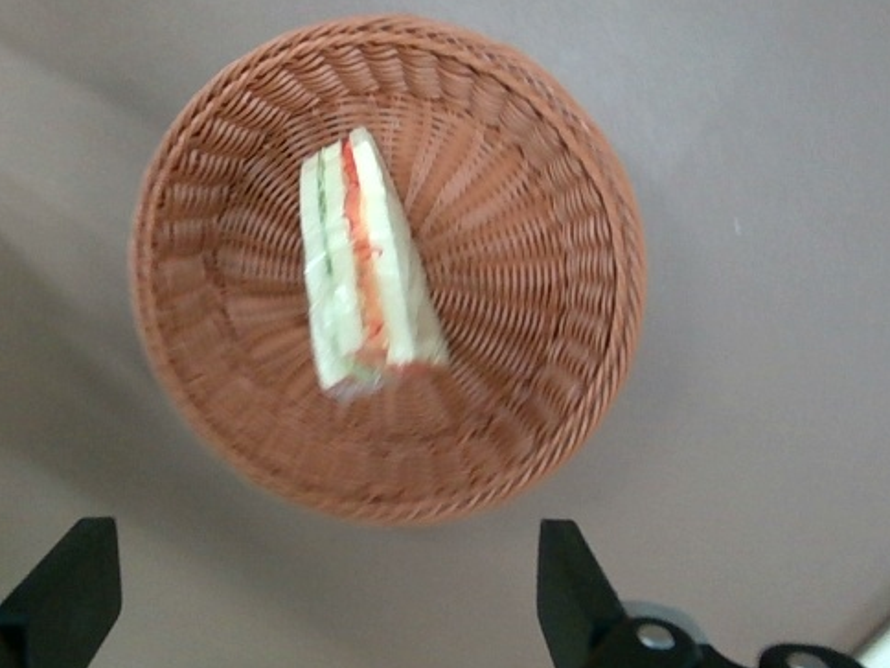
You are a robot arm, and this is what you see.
distance from camera to the sandwich at pixel <372, 317> (m)? Digits only. Answer: 0.341
I need the width of the sandwich at pixel <372, 317>. Measure in m. Digits only. Answer: 0.058
